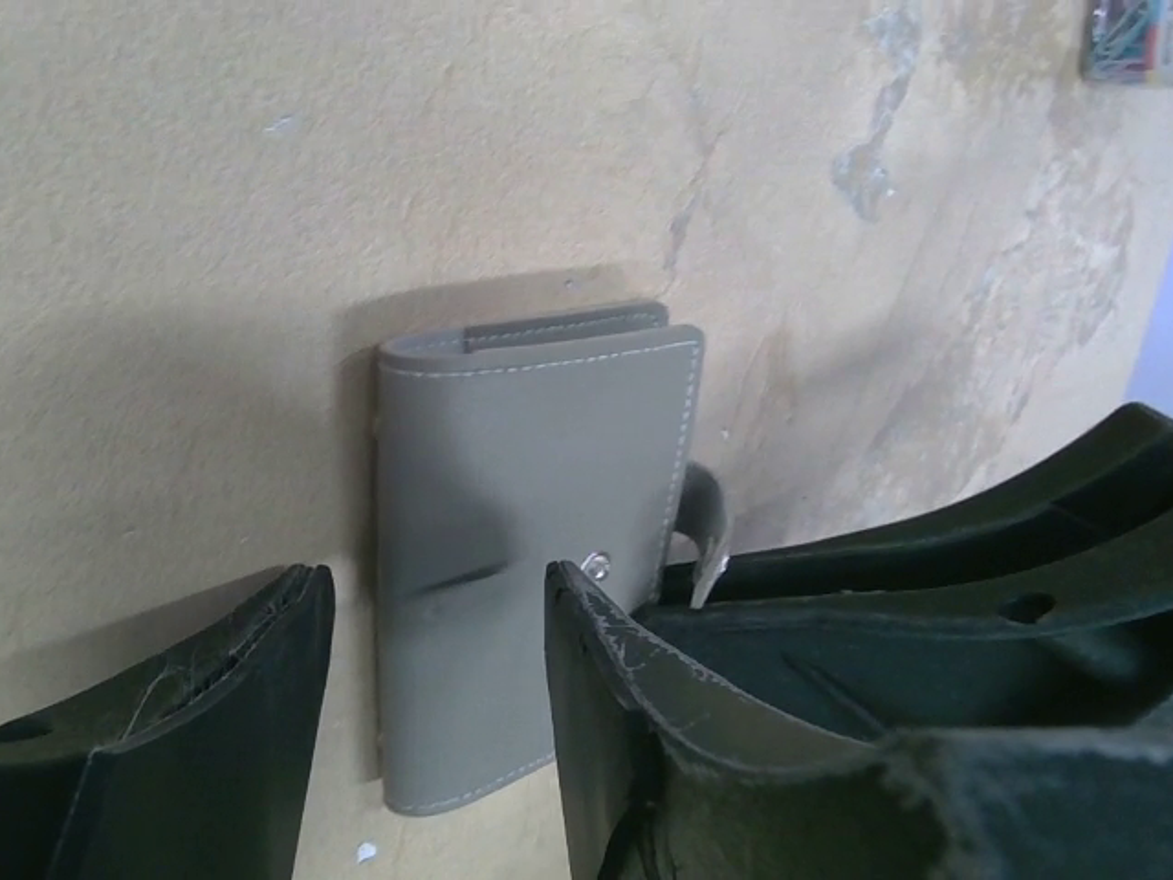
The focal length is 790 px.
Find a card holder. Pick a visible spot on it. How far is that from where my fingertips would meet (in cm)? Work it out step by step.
Where the fingertips would meet: at (434, 581), depth ≈ 14.8 cm
Card holder: at (536, 411), depth ≈ 15.3 cm
Ahead = object depth − fingertip depth = 15.3 − 14.8 = 0.5 cm
Right of the fingertips ≈ 1.9 cm
Down from the fingertips ≈ -3.2 cm
Straight-line distance = √(ahead² + right² + down²) = √(0.5² + 1.9² + (-3.2)²) = 3.8 cm
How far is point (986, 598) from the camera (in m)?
0.152
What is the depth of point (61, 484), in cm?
12.0
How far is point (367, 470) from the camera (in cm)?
15.3
